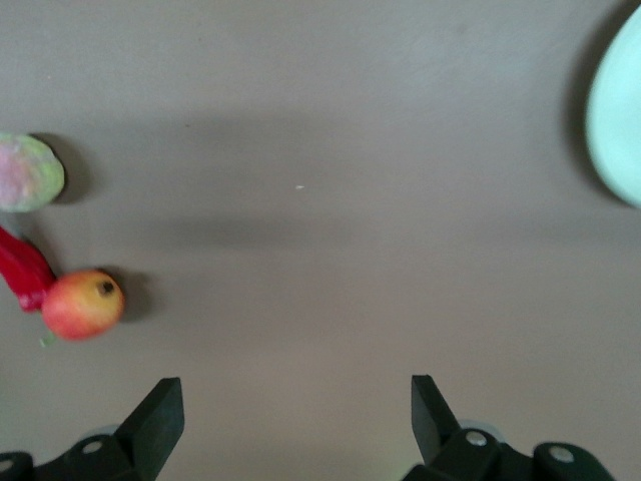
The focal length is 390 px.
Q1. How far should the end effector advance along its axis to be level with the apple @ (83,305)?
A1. approx. 24.3 cm

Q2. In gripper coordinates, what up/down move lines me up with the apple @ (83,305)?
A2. 3.5 cm down

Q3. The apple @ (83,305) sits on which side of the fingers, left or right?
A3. left

